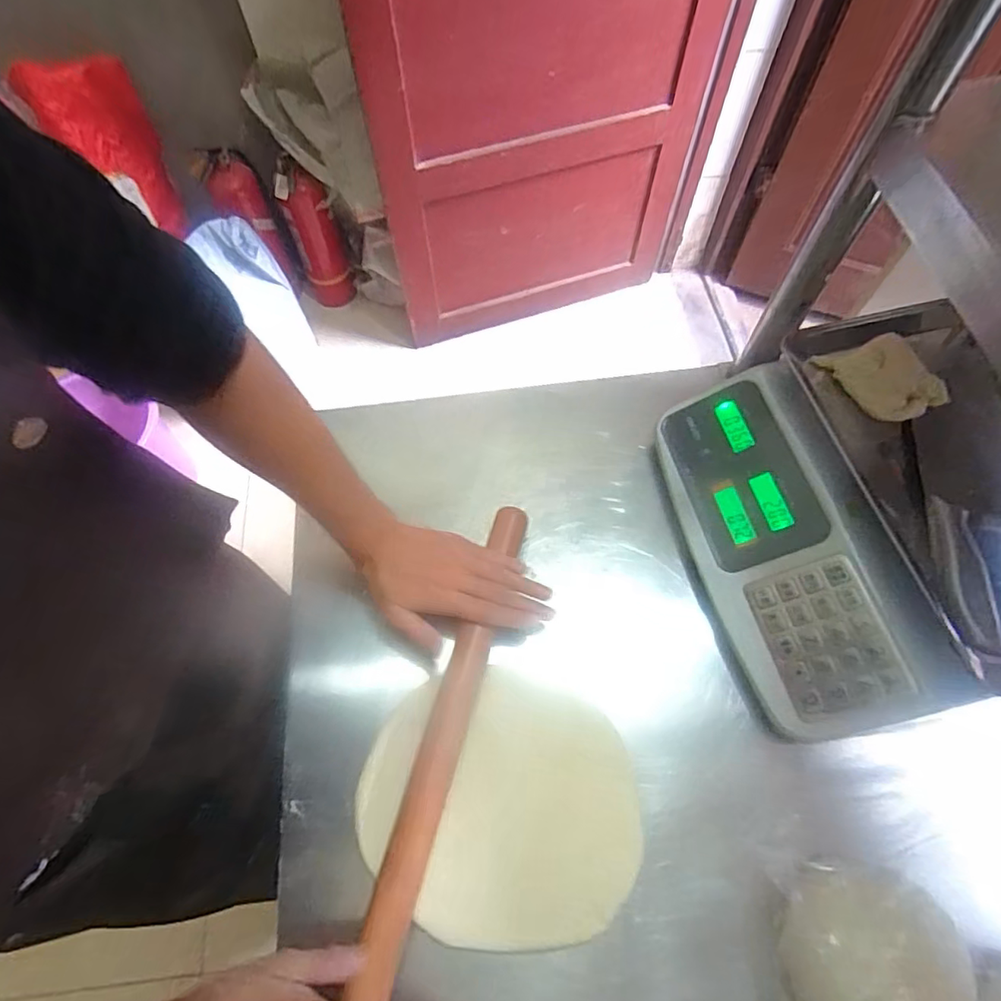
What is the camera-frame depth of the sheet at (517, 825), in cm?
45.3
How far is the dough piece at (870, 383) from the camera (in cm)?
47.2
